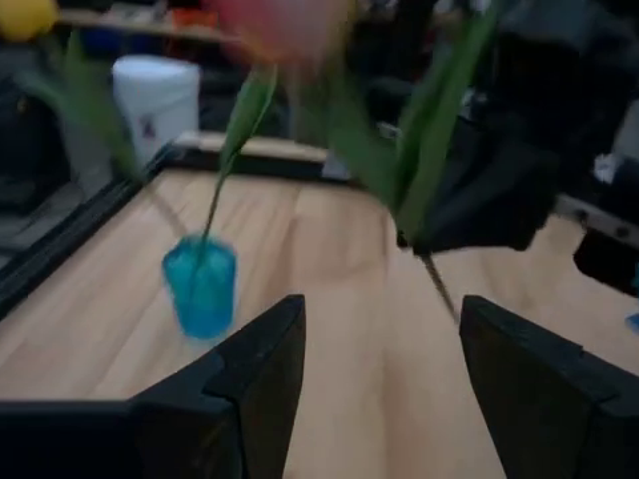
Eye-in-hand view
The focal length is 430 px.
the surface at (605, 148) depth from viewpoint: 203 mm.
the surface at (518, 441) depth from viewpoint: 75 mm.
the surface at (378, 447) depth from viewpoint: 349 mm.
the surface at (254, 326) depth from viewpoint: 87 mm.
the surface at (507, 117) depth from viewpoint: 220 mm.
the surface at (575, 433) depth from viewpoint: 59 mm.
